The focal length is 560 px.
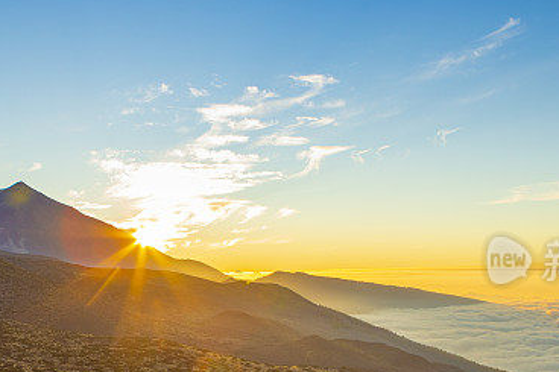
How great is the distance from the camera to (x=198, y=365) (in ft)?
243

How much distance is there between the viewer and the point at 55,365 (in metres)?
61.6

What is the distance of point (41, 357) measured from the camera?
6420 centimetres

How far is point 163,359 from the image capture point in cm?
7401
